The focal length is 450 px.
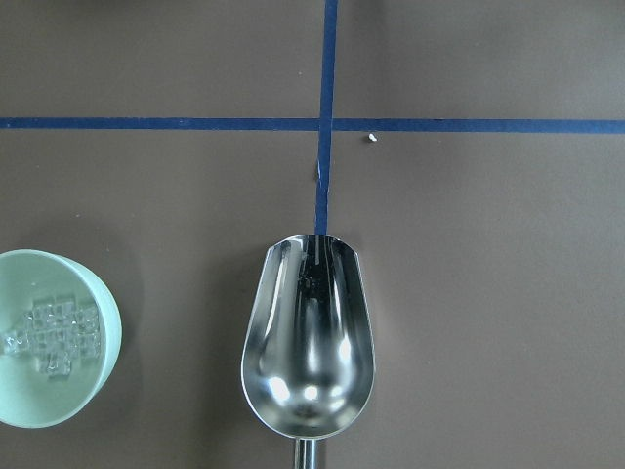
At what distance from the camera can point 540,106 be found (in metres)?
0.341

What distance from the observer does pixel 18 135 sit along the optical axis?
403 millimetres

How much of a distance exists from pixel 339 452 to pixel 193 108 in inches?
12.04

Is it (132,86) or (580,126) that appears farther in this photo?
(132,86)

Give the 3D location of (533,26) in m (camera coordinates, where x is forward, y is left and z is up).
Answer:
(0.342, -0.167, 0.157)

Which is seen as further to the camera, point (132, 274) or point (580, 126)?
point (132, 274)

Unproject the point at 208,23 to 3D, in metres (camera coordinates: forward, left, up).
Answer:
(0.378, 0.088, 0.175)

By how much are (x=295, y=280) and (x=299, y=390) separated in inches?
3.16

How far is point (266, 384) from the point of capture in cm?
33.3

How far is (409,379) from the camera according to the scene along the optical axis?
0.355m

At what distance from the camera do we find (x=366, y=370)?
327 mm

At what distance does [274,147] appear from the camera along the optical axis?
1.214ft

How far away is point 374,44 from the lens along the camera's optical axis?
0.359 metres

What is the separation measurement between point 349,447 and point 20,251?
0.973ft

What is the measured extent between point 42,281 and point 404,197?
313mm

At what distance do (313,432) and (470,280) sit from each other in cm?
16.2

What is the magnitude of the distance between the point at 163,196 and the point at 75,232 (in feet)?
0.286

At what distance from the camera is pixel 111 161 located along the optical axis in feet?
1.280

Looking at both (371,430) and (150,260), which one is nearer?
(371,430)

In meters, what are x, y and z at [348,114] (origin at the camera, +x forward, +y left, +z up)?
(0.362, -0.028, 0.095)

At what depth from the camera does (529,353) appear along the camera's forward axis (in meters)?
0.342
